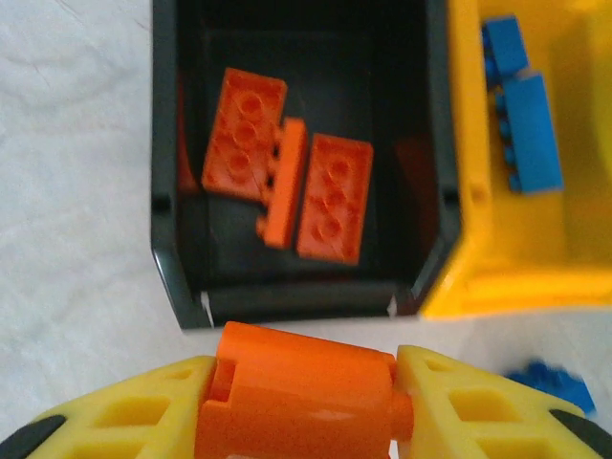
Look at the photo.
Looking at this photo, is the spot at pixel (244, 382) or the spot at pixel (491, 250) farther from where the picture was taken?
spot at pixel (491, 250)
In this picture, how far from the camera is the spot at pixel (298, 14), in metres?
0.209
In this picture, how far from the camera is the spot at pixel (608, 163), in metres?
0.204
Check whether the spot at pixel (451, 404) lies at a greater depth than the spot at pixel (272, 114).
Nope.
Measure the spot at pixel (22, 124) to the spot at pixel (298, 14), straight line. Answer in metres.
0.167
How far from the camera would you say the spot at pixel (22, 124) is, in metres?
0.208
